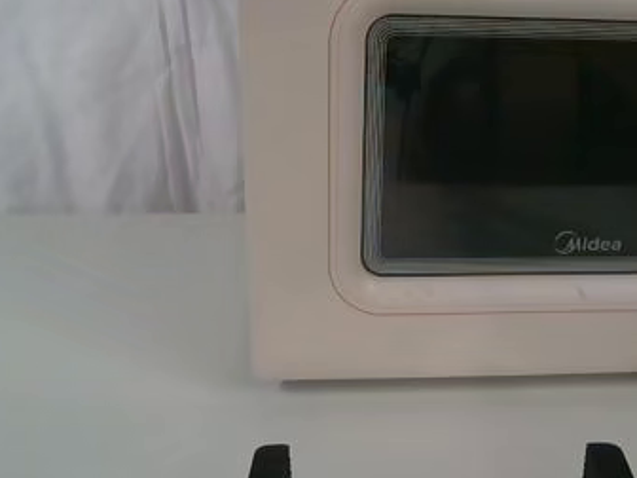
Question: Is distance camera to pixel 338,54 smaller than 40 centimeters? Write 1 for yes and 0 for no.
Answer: 1

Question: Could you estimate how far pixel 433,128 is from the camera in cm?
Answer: 33.7 centimeters

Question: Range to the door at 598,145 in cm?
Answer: 34.1 centimeters

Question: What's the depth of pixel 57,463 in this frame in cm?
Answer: 36.8 centimeters

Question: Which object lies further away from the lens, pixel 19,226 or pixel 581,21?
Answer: pixel 19,226

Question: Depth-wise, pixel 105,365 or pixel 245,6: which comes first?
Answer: pixel 245,6

